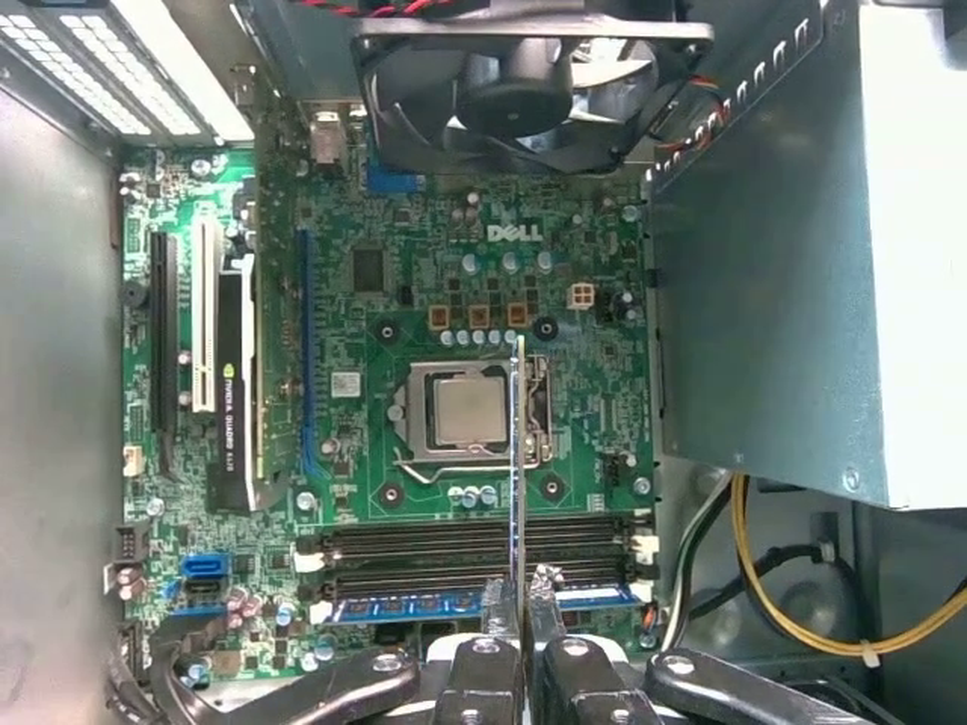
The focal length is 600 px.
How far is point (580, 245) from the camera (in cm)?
29.0
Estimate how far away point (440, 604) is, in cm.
25.7
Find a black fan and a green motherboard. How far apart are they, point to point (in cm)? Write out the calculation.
Black fan: pixel (475, 94), depth ≈ 18.0 cm
Green motherboard: pixel (321, 459), depth ≈ 27.5 cm
Difference across the image ≈ 14.3 cm
Depth difference = 27.5 - 18.0 = 9.5 cm
Straight-line distance = √(difference across the image² + depth difference²) = √(14.3² + 9.5²) = 17.2 cm
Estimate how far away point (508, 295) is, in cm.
28.6
